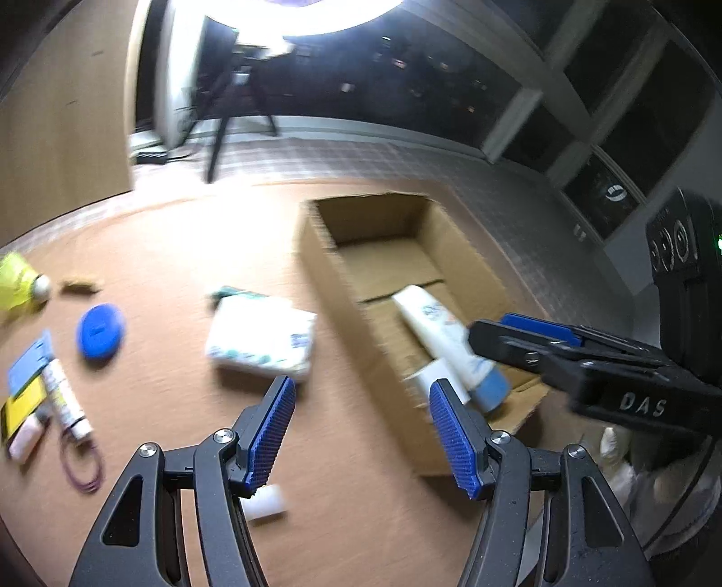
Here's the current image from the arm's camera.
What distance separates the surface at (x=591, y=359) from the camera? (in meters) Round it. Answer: Approx. 0.08 m
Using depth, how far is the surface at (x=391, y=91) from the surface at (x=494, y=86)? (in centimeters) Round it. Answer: Approx. 36 cm
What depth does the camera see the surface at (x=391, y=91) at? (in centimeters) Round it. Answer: Approx. 48 cm
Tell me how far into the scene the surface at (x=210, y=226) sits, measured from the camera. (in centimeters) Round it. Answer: Approx. 26 cm
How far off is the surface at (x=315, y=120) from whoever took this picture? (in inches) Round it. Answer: Approx. 18 in
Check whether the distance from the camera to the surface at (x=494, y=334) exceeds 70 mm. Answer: Yes
